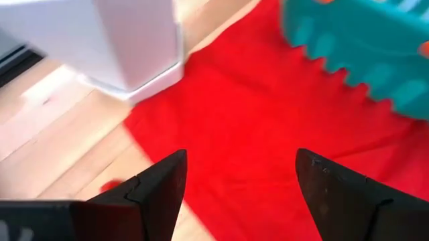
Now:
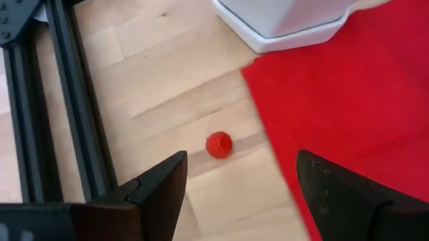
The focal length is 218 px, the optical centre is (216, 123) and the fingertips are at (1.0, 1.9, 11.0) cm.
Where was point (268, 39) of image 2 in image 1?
[132, 92]
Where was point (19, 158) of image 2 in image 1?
out of view
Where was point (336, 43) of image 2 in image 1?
[188, 79]
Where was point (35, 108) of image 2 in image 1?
out of view
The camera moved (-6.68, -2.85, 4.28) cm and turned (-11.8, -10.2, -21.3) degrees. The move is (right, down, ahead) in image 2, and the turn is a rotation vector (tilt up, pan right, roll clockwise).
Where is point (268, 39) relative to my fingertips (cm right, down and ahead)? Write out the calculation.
Match in image 1: (132, 92)
Lens distortion: small
Corrected for the turn = (132, 92) rotated by (11.8, 10.2, 21.3) degrees = (195, 25)
Shift in x = 195 - 268 = -73 px
Pixels from centre = 195 - 216 = -21 px
Depth = (focal length * move right - pixels from centre * move ahead) / shift = (218 * (-6.68) - (-21) * 4.28) / (-73) = (-1456.24 - (-89.88)) / (-73) = -1366.36 / (-73) = 18.7 cm
Right of the camera = (x - centre x) * depth / focal length = (268 - 216) * 18.7 / 218 = 4.5 cm
Down from the camera = (y - centre y) * depth / focal length = (39 - 123) * 18.7 / 218 = -7.2 cm
From the fingertips = (right, down, depth) - fingertips = (4.5, -7.2, 18.7) - (1.0, 1.9, 11.0) = (3.5, -9.1, 7.7) cm
Would the fingertips close on that exact spot? no
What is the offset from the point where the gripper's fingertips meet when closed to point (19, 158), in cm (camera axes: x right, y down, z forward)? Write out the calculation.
Match in image 1: out of view, so can't triangulate
Estimated depth ~ 18.0 cm
Right of the camera ~ -16.5 cm
Down from the camera ~ 3.0 cm
From the fingertips = (right, down, depth) - fingertips = (-16.5, 3.0, 18.0) - (1.0, 1.9, 11.0) = (-17.5, 1.1, 7.0) cm
Would the fingertips close on that exact spot? no
